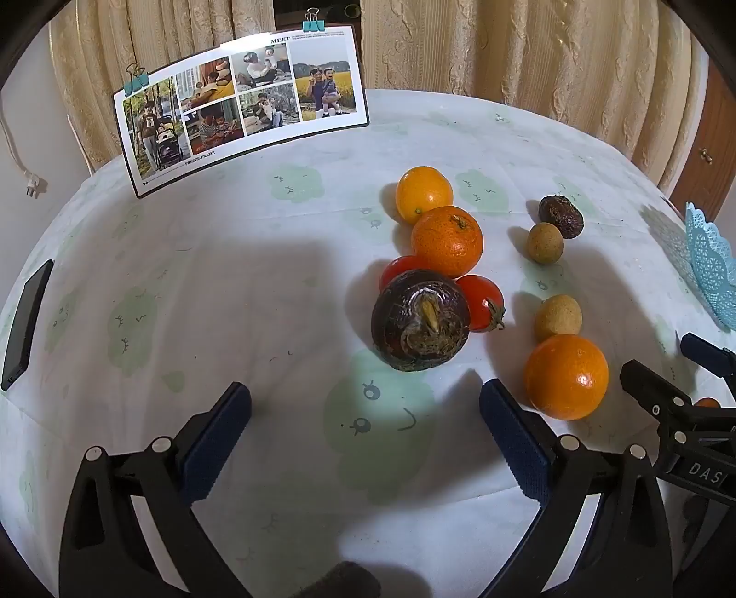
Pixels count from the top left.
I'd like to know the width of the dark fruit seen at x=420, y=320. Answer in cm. 3.8
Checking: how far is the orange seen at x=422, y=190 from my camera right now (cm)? 15.6
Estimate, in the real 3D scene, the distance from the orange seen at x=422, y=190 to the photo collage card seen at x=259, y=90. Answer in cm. 23.5
